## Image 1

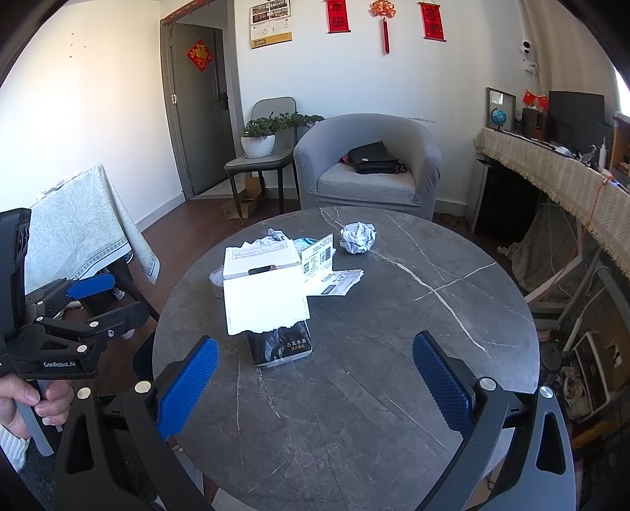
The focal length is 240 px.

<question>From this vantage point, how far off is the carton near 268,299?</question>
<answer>208 mm</answer>
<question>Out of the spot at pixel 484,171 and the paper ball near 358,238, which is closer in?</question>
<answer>the paper ball near 358,238</answer>
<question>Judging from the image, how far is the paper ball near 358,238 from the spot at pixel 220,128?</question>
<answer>2768 mm</answer>
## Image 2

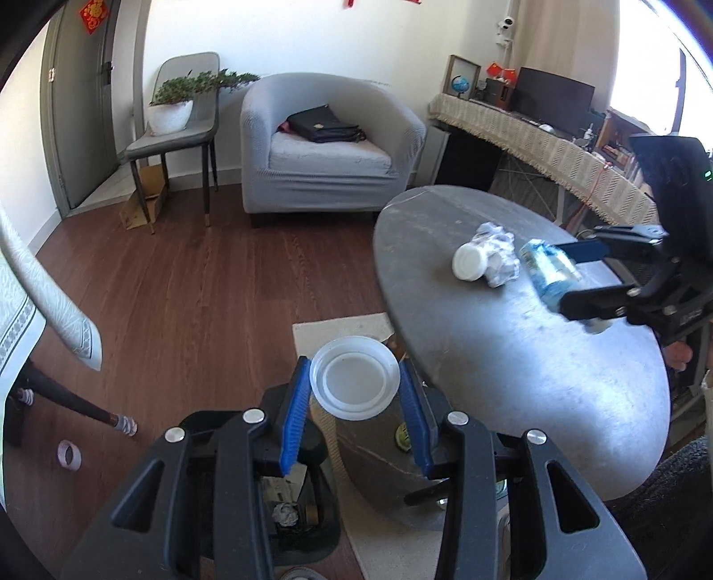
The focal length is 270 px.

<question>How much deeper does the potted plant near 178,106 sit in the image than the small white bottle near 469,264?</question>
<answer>535 mm</answer>
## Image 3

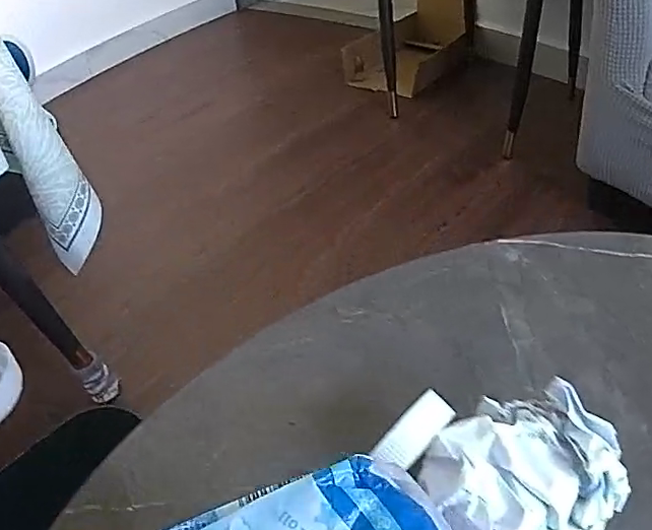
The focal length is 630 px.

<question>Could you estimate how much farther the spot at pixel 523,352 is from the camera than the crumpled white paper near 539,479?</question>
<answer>71 mm</answer>
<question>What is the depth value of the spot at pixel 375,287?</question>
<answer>248 mm</answer>
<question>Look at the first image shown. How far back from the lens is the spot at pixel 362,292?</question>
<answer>278 mm</answer>
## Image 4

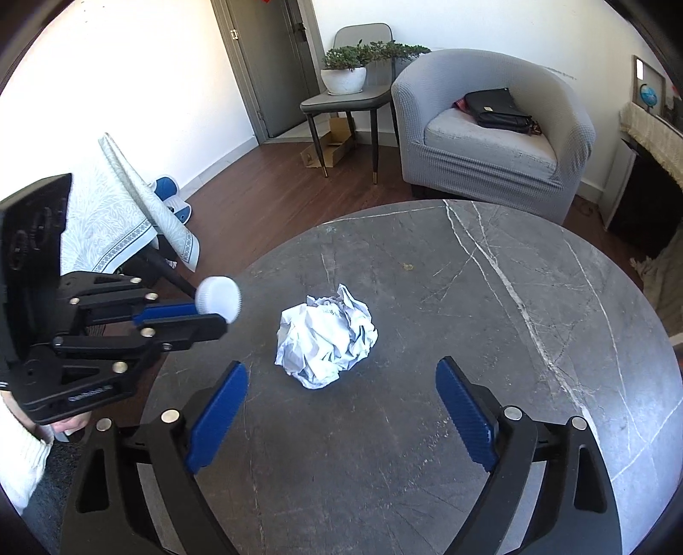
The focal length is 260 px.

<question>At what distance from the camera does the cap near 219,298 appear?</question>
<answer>146 mm</answer>
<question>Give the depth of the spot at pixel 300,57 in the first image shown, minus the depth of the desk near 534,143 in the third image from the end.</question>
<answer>354 mm</answer>
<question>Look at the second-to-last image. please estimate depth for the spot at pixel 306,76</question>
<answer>1669 mm</answer>
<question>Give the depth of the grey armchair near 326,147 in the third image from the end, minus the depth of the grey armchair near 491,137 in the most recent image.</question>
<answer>299 mm</answer>
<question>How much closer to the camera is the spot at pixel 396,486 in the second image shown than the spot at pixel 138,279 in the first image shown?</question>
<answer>773 mm</answer>
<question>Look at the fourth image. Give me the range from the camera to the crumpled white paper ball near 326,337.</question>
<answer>135 mm</answer>
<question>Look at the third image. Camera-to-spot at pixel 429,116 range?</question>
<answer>1435 mm</answer>
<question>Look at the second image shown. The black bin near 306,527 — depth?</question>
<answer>403 mm</answer>
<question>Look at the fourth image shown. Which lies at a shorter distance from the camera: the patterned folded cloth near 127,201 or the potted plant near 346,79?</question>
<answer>the patterned folded cloth</answer>
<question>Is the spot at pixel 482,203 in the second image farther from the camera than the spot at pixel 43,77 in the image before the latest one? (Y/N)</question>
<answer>N</answer>
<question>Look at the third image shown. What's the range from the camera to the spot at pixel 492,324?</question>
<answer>229 mm</answer>
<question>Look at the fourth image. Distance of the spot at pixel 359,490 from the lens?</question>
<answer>107 mm</answer>
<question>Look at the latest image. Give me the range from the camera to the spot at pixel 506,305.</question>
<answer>156 mm</answer>
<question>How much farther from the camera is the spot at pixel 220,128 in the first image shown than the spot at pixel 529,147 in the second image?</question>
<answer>1447 mm</answer>
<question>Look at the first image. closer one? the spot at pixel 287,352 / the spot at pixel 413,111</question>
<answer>the spot at pixel 287,352</answer>
